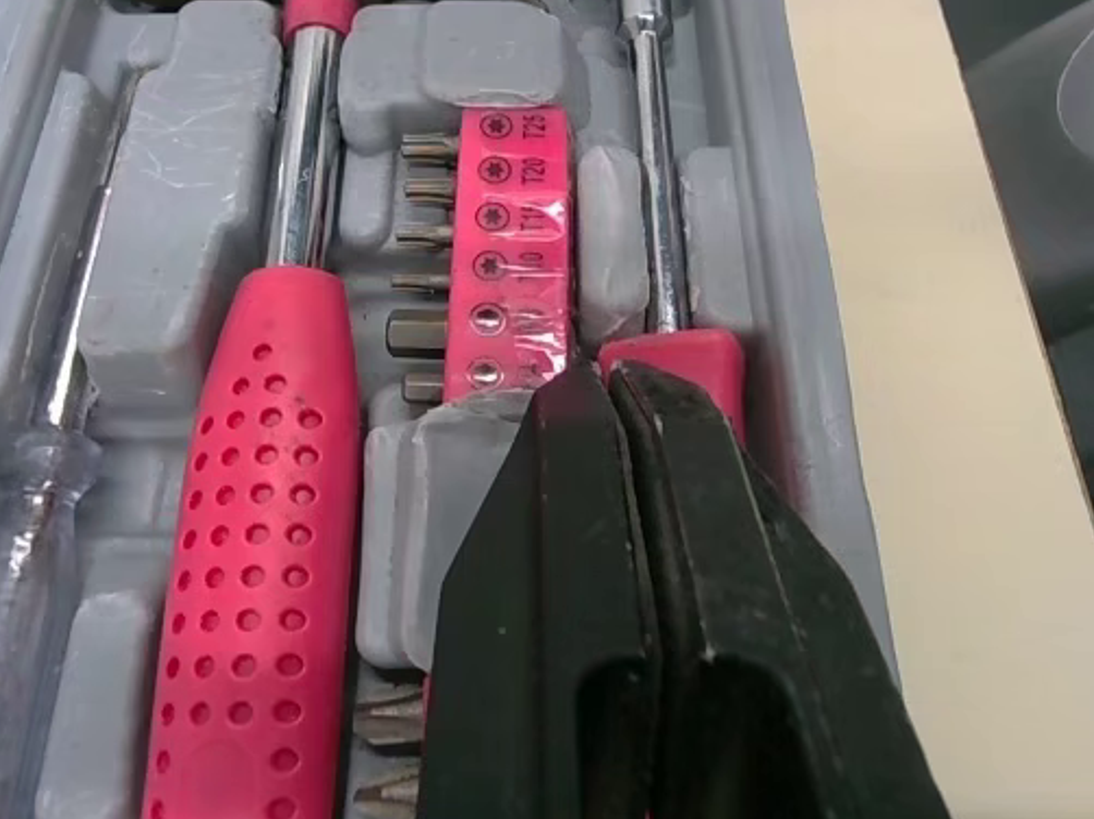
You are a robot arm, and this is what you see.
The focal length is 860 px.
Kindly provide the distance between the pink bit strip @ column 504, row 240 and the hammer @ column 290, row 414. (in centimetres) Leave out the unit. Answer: 3.6
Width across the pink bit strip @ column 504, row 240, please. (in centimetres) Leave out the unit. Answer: 1.6
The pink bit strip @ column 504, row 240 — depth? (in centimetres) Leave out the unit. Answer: 11.7
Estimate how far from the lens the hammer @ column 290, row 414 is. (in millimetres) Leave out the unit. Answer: 105
